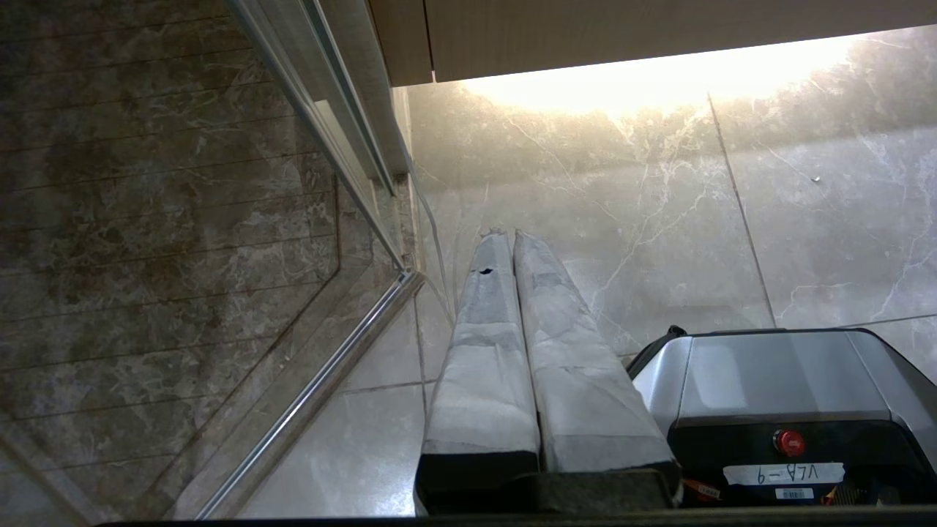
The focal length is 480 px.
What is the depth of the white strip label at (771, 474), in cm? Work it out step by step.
Actual span ≈ 12.8 cm
Opposite edges: (725, 476), (844, 472)
Apparent span = √((844 − 725)² + (476 − 472)²) = 119 px
Distance = focal length × actual span ÷ apparent span = 480 × 12.8 ÷ 119 = 51.6 cm
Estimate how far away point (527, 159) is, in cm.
86.4
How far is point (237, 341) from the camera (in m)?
0.759
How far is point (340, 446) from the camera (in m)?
0.742
